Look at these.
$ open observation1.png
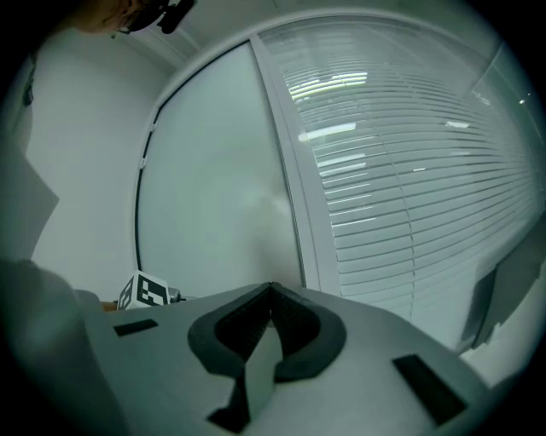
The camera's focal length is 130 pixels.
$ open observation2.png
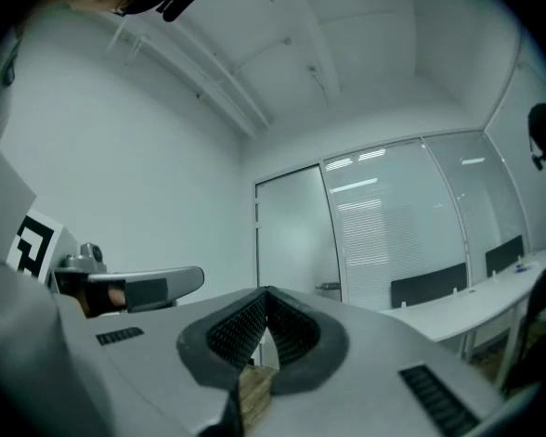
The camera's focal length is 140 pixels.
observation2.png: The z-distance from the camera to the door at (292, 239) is 59.8 in.
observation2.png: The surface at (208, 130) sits 61.4 in from the camera.
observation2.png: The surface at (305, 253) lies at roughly 56.1 in from the camera.
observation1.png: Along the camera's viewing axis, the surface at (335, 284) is 7.6 in out.
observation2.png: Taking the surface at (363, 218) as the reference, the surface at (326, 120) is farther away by 15.7 in.
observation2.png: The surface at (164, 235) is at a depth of 37.5 in.
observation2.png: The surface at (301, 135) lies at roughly 69.0 in from the camera.
